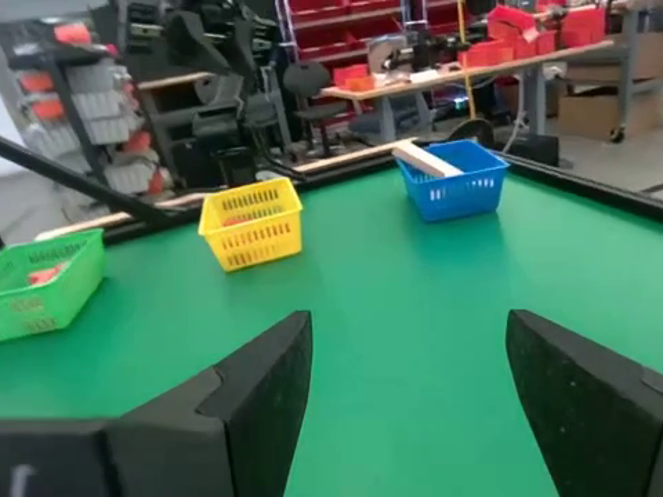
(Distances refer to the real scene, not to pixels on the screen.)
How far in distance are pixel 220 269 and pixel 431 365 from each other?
291 millimetres

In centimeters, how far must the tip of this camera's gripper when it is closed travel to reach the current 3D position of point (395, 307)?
29.6

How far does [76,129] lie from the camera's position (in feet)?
7.645

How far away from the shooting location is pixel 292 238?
1.648 feet

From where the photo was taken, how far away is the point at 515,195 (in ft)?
1.795

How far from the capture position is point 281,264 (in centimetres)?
50.7

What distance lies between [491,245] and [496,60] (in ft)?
7.149

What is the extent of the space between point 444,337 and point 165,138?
107.71 inches

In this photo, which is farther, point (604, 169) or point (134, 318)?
point (604, 169)

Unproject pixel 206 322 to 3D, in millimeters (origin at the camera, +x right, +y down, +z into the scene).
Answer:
(-118, 70, 433)

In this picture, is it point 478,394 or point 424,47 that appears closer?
point 478,394

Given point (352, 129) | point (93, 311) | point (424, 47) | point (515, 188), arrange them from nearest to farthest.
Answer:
point (93, 311) → point (515, 188) → point (424, 47) → point (352, 129)

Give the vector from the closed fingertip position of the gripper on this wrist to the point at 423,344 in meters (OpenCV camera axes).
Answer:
(0.054, 0.056, 0.237)

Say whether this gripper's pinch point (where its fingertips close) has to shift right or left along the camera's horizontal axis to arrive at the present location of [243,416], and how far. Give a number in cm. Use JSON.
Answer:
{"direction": "left", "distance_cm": 3.1}

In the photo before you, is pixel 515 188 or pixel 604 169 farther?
pixel 604 169

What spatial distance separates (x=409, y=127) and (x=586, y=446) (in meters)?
3.100

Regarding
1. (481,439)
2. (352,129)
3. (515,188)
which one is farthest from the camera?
(352,129)

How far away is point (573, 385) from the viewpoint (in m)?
0.073

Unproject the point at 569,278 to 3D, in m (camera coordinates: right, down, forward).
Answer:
(0.212, 0.026, 0.380)

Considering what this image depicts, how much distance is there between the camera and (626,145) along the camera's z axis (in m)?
2.918

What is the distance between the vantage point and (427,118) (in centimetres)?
306.6

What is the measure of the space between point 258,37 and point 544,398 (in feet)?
1.882

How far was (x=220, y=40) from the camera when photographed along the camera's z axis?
531mm

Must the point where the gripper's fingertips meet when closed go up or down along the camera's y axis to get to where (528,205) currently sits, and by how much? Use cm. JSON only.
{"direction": "up", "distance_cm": 7.1}

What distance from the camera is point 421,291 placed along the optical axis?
0.411 m

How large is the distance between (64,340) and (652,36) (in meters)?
3.488

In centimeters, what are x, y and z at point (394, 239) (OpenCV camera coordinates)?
(7.3, -1.0, 51.0)
